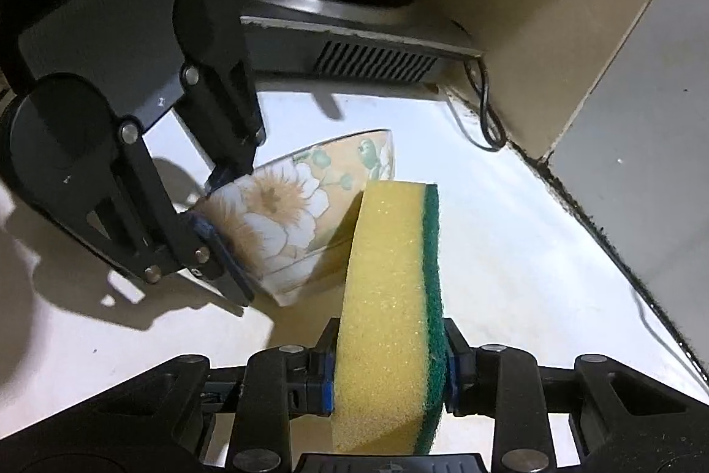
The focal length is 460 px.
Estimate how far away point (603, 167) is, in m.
0.431
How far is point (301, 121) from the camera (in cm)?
38.0
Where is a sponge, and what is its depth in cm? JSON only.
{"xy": [389, 381], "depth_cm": 11.0}
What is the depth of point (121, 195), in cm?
14.0
